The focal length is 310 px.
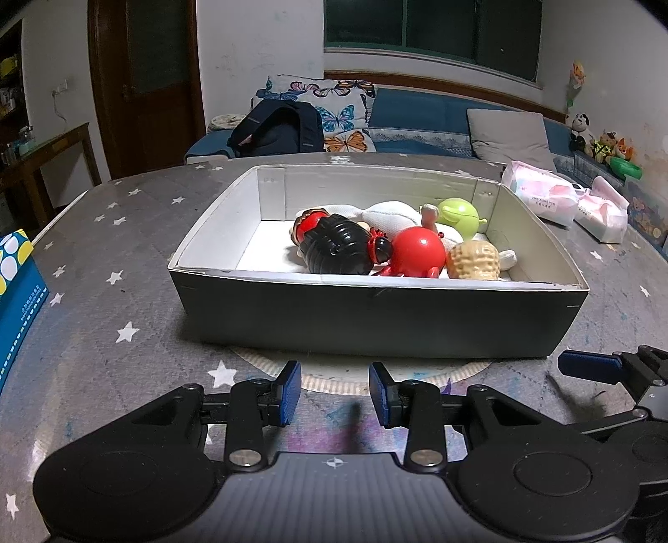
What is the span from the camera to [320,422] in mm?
164

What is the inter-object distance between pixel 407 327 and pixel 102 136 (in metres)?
2.417

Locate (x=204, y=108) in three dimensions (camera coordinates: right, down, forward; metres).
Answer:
(-0.822, -1.135, 1.539)

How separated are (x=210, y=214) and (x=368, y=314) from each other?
0.139m

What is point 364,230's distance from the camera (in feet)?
0.755

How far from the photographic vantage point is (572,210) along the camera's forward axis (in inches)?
13.12

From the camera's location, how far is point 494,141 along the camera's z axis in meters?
1.532

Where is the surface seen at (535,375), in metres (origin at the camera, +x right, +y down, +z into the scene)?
(0.143, 0.060, 0.183)

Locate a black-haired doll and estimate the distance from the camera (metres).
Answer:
(338, 247), 0.213 metres

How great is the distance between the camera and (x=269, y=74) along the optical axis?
1.469 meters

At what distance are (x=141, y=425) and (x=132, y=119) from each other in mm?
2453

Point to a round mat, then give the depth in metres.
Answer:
[334,376], 0.187 metres

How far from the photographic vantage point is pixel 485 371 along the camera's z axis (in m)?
0.189

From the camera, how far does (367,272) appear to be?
225mm

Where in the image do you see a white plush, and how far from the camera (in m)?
[388, 213], 0.259 m

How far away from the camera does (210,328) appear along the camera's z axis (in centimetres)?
18.6

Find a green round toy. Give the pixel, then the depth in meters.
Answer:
(459,213), 0.266 meters

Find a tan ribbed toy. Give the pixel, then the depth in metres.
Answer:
[474, 261], 0.212 metres

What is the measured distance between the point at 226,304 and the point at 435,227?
17.2 centimetres

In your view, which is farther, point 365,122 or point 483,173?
point 365,122

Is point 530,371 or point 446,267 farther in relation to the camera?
point 446,267

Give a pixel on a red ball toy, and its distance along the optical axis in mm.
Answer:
[418, 251], 222 mm

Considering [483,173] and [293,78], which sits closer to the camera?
[483,173]
